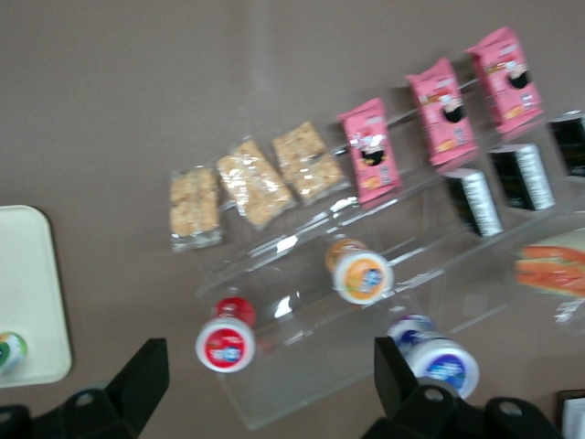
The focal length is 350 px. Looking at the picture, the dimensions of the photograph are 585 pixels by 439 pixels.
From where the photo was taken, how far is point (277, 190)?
460 mm

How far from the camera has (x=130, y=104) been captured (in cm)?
48.4

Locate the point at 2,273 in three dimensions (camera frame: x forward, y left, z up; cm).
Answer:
(50.4, 42.5, -7.6)

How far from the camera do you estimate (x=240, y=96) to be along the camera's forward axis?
489mm

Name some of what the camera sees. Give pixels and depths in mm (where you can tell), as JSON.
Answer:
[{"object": "tray", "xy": [33, 274], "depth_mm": 506}, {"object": "green gum", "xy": [12, 351]}]

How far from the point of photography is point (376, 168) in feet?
1.468

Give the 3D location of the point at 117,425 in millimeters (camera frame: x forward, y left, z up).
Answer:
(79, 40, -46)

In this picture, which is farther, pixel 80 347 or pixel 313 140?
pixel 80 347

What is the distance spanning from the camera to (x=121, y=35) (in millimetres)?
471

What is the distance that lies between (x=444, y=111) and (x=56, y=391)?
0.691m

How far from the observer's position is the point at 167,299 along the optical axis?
523 millimetres

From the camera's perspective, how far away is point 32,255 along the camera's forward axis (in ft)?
1.648

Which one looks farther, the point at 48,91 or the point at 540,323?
the point at 540,323

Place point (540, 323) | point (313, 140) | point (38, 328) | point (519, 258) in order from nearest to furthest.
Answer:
point (519, 258), point (313, 140), point (38, 328), point (540, 323)

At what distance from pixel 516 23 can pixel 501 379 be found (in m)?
0.541

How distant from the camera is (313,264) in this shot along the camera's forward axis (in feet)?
1.720

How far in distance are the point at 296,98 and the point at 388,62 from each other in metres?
0.139

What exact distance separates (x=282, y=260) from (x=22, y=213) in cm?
37.5
